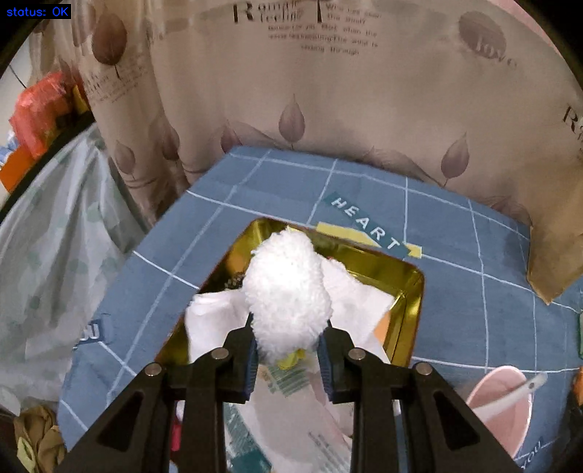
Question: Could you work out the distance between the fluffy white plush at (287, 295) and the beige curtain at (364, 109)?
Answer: ~0.318 meters

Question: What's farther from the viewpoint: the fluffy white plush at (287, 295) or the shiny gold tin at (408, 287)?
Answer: The shiny gold tin lies farther out.

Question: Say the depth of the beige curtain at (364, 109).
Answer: It's roughly 0.275 meters from the lens.

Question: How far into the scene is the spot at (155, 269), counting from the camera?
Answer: About 0.244 meters.

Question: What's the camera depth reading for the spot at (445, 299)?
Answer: Looks like 0.202 meters.

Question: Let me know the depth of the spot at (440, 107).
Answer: Close to 0.217 meters.

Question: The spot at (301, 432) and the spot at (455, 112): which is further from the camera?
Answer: the spot at (455, 112)

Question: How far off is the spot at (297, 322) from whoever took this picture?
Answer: Looks like 0.092 meters.

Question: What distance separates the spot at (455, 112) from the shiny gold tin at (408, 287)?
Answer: About 0.273 meters, straight-line.

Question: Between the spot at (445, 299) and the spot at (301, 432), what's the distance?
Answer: It comes to 0.206 meters.

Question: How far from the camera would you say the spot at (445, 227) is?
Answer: Its depth is about 0.260 meters.

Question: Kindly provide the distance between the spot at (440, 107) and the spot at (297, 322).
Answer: roughly 0.348 meters

